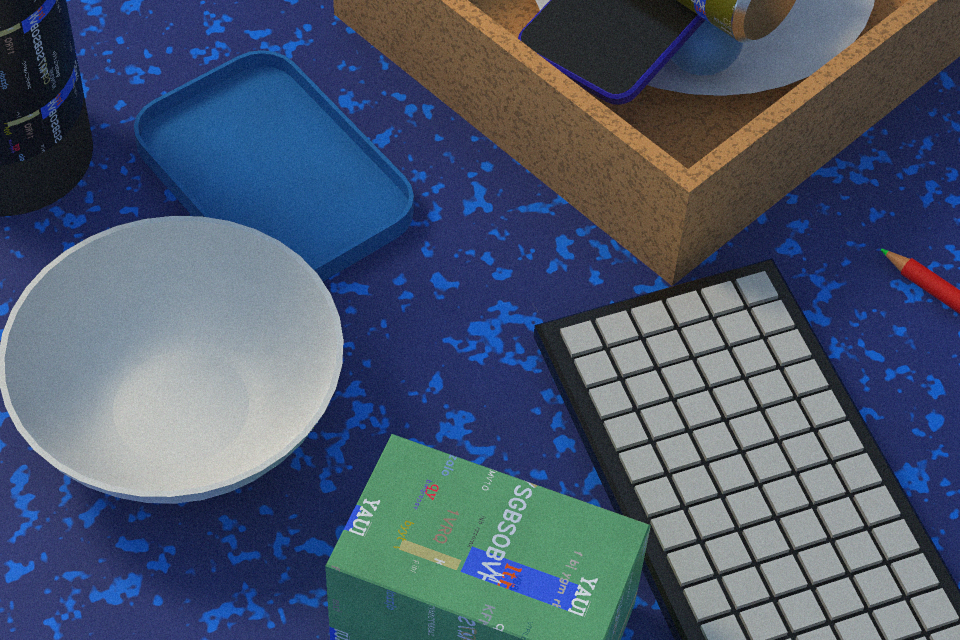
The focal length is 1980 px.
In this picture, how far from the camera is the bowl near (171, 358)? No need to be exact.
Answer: 0.97 meters
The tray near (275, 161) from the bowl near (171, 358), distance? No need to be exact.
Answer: 0.14 meters
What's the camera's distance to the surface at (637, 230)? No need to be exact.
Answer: 1.01 meters
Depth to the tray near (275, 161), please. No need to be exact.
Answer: 1.05 meters
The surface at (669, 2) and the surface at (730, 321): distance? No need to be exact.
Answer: 0.18 meters
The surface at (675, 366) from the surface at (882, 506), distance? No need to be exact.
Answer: 0.12 meters
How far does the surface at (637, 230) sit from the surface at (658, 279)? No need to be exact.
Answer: 0.03 meters
